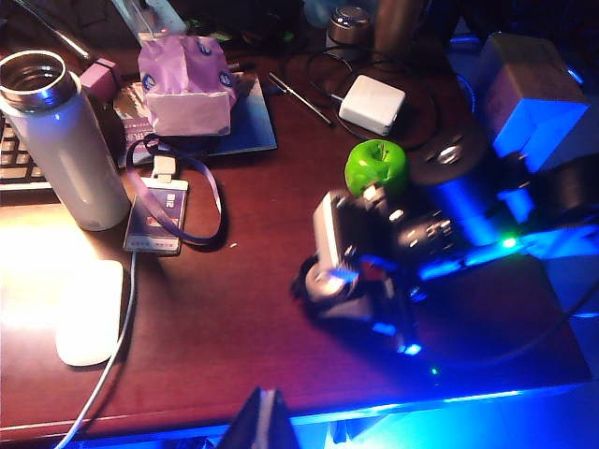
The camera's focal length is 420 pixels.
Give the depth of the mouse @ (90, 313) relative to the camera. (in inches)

17.2 in

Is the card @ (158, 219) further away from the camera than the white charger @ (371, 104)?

no

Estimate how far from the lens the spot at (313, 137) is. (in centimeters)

61.7 cm

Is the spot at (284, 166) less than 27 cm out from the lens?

no

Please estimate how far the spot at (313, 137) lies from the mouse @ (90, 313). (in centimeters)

36.4 cm

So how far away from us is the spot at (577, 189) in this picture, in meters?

0.304 m

